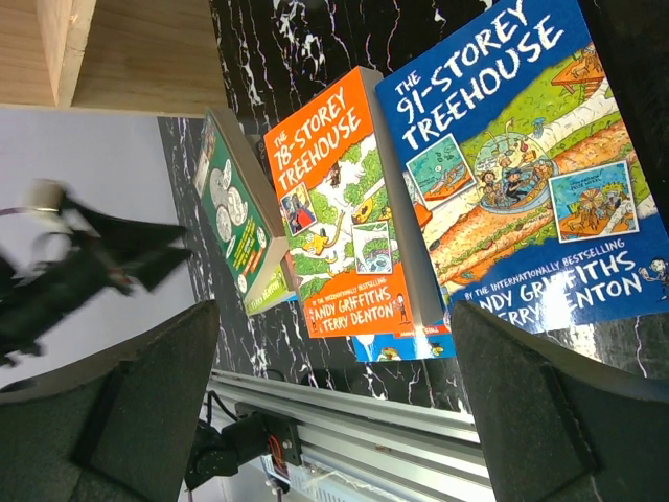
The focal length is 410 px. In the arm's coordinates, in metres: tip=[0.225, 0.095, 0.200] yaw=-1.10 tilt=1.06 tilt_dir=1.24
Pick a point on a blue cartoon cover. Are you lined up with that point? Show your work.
Blue cartoon cover: pixel (545, 232)
Going straight down, the gripper lands at: (534, 256)
Offset right in the picture ~ 0.004 m
Offset up in the picture ~ 0.015 m
Picture right, in the arm's axes = (cos(yaw), sin(yaw)) = (cos(-1.10), sin(-1.10)) = (0.454, -0.891)
Picture up, in the arm's axes = (-sin(yaw), cos(yaw)) = (0.891, 0.454)
Move = offset right * picture right + offset up * picture up = 0.004 * (0.454, -0.891) + 0.015 * (0.891, 0.454) = (0.015, 0.003) m
Target = tip + move = (0.225, 0.095) + (0.015, 0.003) = (0.240, 0.098) m
Length of the move = sqrt(0.015**2 + 0.003**2) = 0.015 m
Lined up (within 0.02 m)? 0.015 < 0.02, so yes
